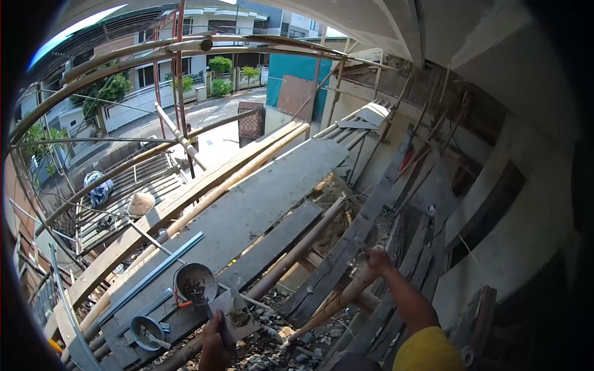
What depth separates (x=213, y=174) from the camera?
1.159 m

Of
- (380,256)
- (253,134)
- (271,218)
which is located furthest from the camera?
(253,134)

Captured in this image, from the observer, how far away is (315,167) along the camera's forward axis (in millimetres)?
1319

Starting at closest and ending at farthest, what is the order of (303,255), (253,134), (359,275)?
(359,275) → (303,255) → (253,134)

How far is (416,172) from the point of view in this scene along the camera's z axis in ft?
11.804

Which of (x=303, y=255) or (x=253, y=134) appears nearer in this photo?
(x=303, y=255)

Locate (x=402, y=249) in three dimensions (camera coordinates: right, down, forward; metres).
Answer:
(1.950, 1.177, 3.008)

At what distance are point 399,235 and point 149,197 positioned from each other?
4.125 m

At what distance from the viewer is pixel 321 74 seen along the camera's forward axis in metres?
4.439

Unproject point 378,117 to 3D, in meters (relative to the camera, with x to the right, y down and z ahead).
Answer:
(1.188, -1.006, 2.483)

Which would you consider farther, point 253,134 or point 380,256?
point 253,134

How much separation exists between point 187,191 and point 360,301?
112.6 cm

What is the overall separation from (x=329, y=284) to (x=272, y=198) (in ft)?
1.900

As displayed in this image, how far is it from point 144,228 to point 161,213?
143 millimetres

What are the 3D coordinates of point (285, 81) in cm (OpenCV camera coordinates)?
(-36.5, -317.1, 512.1)

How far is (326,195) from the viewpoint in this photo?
129.52 inches

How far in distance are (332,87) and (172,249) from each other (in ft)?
14.520

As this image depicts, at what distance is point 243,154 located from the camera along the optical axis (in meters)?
1.340

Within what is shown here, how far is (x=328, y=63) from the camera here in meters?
4.084

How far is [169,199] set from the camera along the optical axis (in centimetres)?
97.4

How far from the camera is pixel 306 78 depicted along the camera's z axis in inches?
180.02

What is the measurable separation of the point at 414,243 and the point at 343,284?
0.523m

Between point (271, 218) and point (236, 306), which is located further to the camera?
point (271, 218)
